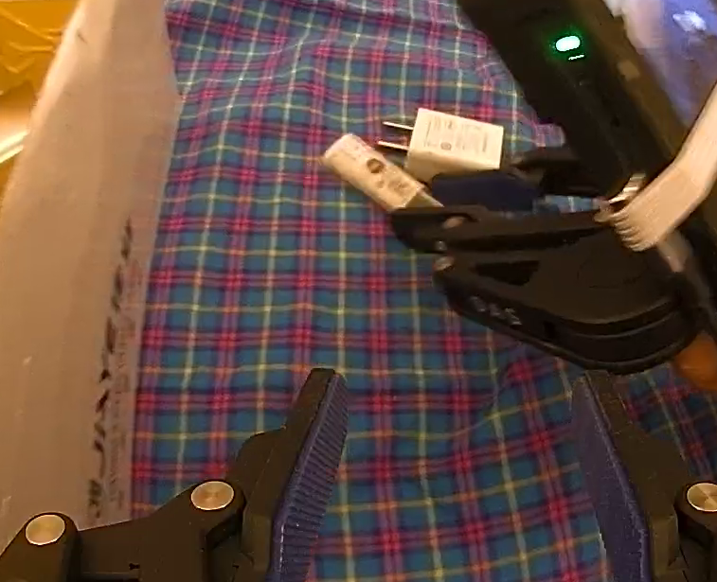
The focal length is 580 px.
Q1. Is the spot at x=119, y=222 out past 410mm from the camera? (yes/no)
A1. No.

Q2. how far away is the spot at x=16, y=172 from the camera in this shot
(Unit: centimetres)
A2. 11.0cm.

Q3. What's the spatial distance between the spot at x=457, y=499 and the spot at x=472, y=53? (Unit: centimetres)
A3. 25.2cm.

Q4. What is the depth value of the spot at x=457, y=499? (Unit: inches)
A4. 7.8in.

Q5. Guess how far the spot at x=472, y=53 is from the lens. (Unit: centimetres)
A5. 32.4cm.

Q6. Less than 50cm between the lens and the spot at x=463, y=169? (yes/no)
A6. Yes.

